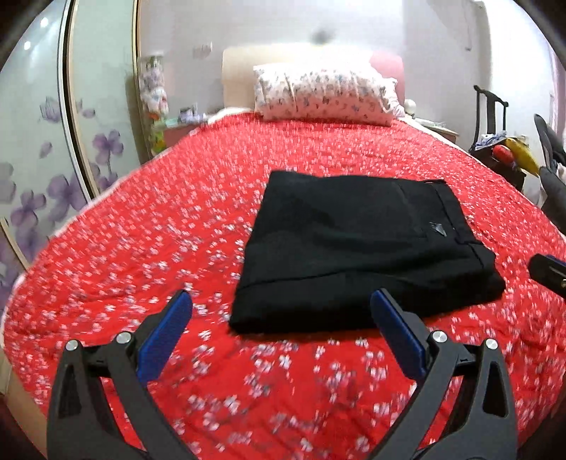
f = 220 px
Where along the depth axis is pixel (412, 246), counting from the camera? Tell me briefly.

The distance between the lens and pixel (412, 246) is 17.9 centimeters.

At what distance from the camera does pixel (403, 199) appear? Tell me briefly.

The image puts pixel (403, 199) at a depth of 24.9 centimeters.

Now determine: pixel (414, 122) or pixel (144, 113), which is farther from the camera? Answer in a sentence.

Between pixel (414, 122) and pixel (144, 113), the greater distance from the camera belongs to pixel (144, 113).

